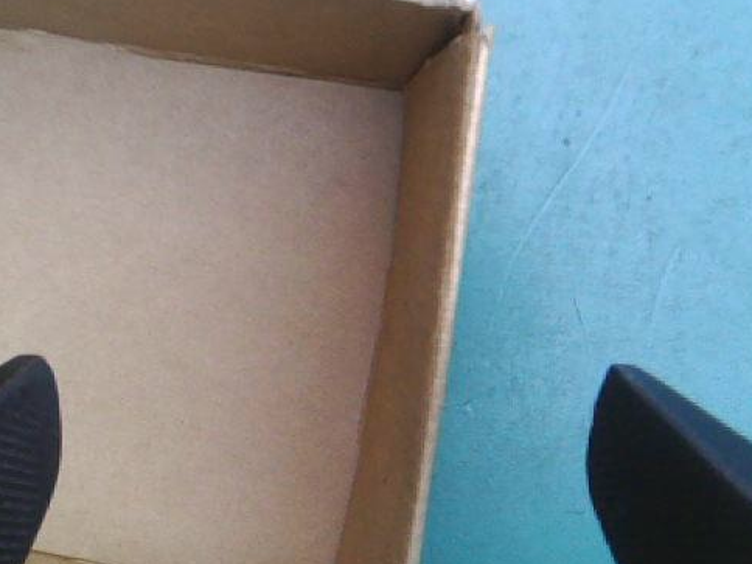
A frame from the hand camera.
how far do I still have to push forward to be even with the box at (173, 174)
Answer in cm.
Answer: About 14.3 centimeters
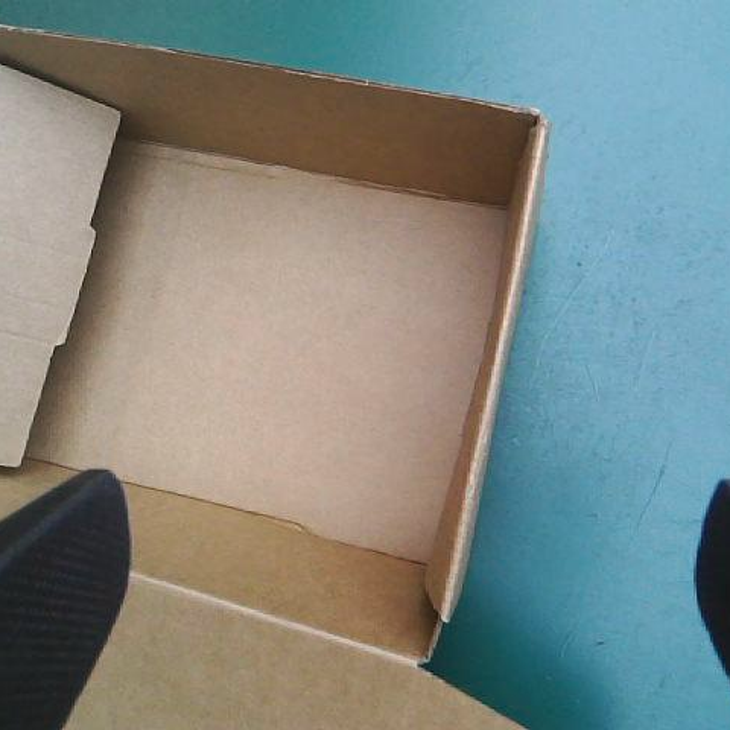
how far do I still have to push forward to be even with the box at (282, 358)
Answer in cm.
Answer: About 24.8 centimeters
